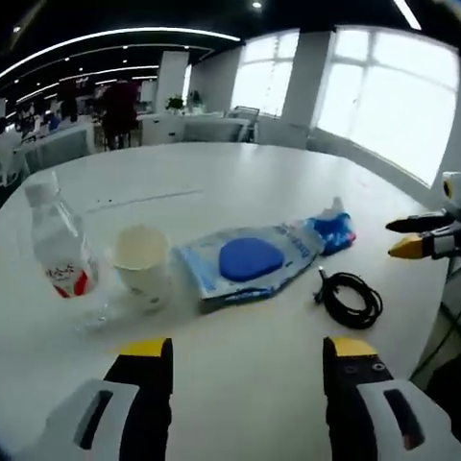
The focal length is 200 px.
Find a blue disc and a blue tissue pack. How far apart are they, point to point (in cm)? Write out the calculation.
Blue disc: at (248, 262), depth ≈ 28.6 cm
Blue tissue pack: at (336, 230), depth ≈ 38.2 cm
Offset across the image ≈ 17.5 cm
Depth offset = 38.2 - 28.6 = 9.6 cm
Distance = sqrt(offset across the image^2 + depth offset^2) = sqrt(17.5^2 + 9.6^2) = 20.0 cm
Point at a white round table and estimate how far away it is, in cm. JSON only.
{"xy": [248, 383], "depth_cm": 17.3}
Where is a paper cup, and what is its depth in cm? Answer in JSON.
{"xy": [142, 259], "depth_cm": 19.9}
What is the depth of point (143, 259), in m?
0.199
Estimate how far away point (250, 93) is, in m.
3.049
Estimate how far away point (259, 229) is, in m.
0.353
